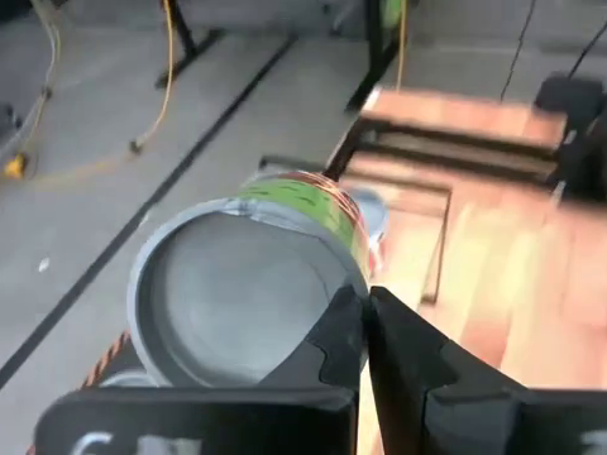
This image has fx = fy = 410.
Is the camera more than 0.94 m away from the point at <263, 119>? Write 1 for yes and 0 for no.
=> 1
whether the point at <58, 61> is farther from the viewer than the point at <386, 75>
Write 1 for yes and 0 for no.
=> 1
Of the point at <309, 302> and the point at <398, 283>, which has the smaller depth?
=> point at <309, 302>
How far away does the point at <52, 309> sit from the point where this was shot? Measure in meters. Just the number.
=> 1.75
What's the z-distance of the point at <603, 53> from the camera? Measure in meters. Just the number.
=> 2.12
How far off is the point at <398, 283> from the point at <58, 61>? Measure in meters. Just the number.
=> 3.79
